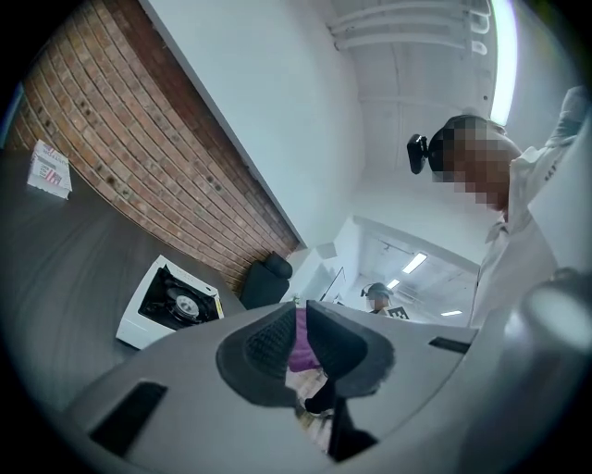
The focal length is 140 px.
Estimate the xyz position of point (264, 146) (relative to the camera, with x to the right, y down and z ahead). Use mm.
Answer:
(-207, -517, 743)

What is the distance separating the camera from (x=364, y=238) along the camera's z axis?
11.739 ft

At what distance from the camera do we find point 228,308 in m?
0.588

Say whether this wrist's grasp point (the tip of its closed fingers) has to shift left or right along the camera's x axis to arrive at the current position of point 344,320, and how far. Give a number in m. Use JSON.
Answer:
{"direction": "right", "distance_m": 0.019}

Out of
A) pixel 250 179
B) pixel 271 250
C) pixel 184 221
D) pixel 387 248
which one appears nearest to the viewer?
pixel 184 221

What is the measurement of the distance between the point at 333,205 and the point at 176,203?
152.4cm

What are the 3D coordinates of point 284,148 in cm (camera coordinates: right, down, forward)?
(-9.8, -57.2, 85.5)

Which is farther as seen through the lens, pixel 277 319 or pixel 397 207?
pixel 397 207

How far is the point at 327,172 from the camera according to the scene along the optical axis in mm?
1340

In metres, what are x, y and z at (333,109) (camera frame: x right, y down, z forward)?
(0.321, -1.158, 1.036)

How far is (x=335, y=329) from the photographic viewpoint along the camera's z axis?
0.238ft

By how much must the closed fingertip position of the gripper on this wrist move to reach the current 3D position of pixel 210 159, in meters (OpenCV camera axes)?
(-0.507, -0.471, 0.551)

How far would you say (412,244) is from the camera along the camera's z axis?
4.763 feet

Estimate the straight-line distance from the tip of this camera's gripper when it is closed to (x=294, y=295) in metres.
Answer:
1.659

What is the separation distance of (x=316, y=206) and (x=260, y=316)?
1.382 metres

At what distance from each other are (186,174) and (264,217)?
2.097ft

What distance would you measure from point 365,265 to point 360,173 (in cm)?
366.7

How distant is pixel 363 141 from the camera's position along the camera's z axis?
172.3cm

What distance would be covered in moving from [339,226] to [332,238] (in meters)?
0.182

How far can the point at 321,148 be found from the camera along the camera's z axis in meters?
1.131

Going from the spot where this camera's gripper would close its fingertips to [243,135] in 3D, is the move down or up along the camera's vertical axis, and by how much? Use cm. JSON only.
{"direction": "up", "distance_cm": 57.3}

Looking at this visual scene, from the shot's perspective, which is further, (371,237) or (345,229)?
(371,237)

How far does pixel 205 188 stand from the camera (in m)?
0.706

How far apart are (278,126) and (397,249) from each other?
365.9 centimetres

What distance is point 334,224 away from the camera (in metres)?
1.662

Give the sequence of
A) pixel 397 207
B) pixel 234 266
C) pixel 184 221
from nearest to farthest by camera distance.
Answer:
pixel 184 221 < pixel 234 266 < pixel 397 207

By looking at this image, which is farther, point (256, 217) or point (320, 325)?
point (256, 217)
